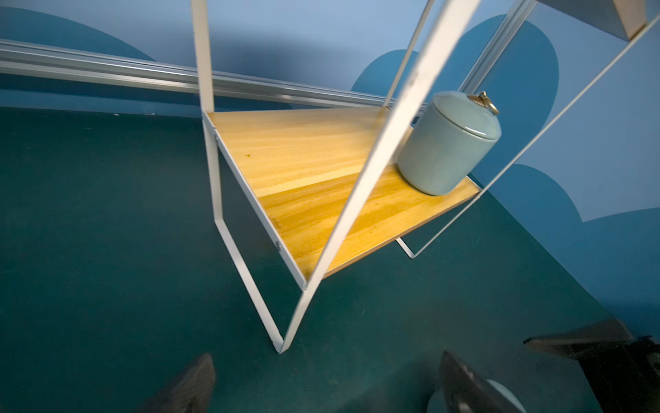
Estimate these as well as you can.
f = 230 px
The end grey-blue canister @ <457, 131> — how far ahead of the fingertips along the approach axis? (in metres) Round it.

0.15 metres

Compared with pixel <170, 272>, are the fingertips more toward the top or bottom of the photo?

bottom

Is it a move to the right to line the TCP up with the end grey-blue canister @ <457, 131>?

yep

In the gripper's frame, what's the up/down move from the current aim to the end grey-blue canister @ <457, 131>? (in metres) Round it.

0.06 metres up

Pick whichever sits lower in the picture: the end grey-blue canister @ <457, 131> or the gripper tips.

the gripper tips

